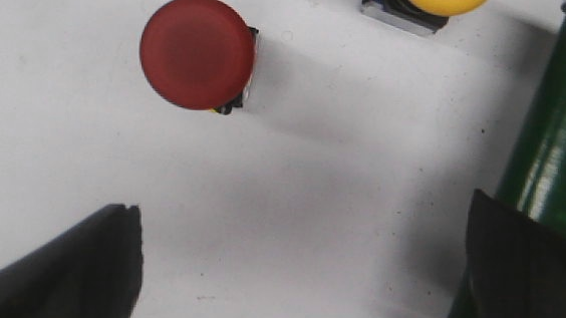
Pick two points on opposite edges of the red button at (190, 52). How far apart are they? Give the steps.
True span ≈ 3.8 cm
Edges: (139, 52), (254, 52)
Apparent span = 254 - 139 = 115 px
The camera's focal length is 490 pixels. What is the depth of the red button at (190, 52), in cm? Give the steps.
Depth = focal length * true span / apparent span = 490 * 3.8 / 115 = 16.2 cm
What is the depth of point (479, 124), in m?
0.25
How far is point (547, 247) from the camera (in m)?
0.09
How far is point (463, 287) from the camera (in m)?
0.19
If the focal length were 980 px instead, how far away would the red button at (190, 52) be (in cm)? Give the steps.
Depth = focal length * true span / apparent span = 980 * 3.8 / 115 = 32.4 cm
